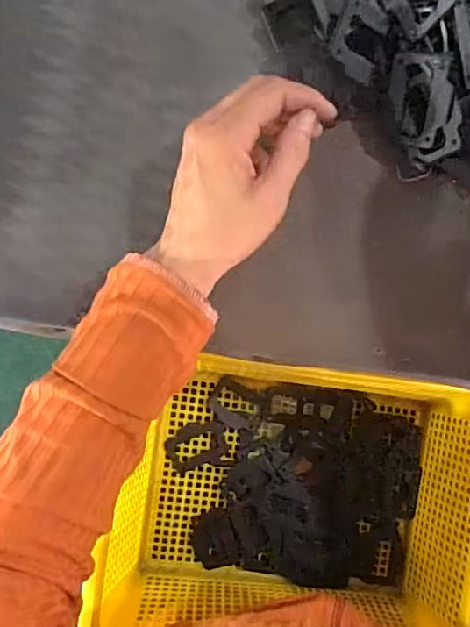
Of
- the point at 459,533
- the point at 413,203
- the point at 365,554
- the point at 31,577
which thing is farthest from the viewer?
the point at 365,554

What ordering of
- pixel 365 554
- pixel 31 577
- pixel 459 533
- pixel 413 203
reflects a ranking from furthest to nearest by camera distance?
pixel 365 554
pixel 459 533
pixel 413 203
pixel 31 577

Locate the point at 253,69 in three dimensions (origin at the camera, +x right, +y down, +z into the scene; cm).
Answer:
(1.4, -15.5, 36.9)

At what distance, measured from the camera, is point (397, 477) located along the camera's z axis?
49.0cm

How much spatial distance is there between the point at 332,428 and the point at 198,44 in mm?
322

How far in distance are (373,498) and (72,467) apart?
30.3 centimetres

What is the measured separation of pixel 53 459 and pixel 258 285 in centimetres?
17.0

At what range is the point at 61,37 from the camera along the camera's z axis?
0.37m

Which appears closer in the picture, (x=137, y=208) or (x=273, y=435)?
(x=137, y=208)

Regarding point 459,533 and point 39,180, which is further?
point 459,533

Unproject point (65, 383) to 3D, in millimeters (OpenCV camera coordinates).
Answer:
(-95, 41, 309)

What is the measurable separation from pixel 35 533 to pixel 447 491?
33.5 centimetres

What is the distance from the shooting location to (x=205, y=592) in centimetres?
45.0

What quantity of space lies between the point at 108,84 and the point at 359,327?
22.4 centimetres

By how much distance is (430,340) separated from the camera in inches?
14.30

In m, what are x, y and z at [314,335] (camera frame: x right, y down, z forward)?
(0.056, 0.017, 0.369)

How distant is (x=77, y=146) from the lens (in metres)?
0.36

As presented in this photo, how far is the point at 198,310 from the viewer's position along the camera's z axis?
1.034 ft

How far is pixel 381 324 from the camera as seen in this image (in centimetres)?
36.3

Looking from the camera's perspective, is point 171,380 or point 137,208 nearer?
point 171,380

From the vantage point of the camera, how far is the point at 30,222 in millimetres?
367

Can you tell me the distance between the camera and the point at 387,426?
1.612ft
